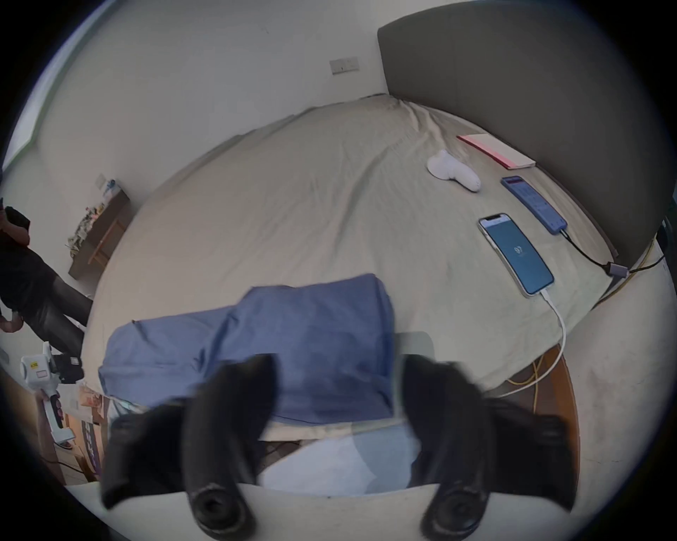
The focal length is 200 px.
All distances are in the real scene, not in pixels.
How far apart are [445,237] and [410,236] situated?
53 mm

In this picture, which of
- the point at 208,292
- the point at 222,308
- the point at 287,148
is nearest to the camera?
the point at 222,308

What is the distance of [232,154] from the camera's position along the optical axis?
2.608ft

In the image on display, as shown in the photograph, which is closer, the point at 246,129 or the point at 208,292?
the point at 208,292

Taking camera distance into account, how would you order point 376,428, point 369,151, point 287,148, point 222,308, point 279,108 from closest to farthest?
point 376,428 < point 222,308 < point 369,151 < point 287,148 < point 279,108

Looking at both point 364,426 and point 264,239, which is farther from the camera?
point 264,239

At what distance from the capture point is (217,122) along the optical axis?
0.917 m

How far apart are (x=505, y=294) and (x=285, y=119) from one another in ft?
4.362

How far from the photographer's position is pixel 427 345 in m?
0.194

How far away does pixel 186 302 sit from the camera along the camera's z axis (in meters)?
0.311

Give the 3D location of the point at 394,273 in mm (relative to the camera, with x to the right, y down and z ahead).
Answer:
(72, 4, 253)

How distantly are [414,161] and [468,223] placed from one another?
21.6 cm

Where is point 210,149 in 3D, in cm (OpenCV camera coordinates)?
(-90.5, -86.0, 105.7)

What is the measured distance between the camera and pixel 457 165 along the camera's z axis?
0.314 metres

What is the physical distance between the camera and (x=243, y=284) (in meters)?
0.300

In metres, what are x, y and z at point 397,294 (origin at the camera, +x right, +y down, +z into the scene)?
(0.071, 0.029, 0.236)

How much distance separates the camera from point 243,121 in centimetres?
97.9

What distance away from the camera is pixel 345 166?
0.434 meters

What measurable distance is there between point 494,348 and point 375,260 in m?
0.190

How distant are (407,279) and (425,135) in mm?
509

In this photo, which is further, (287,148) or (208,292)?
(287,148)

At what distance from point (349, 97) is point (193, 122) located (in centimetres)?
106.0

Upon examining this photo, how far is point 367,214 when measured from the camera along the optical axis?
32.5 cm
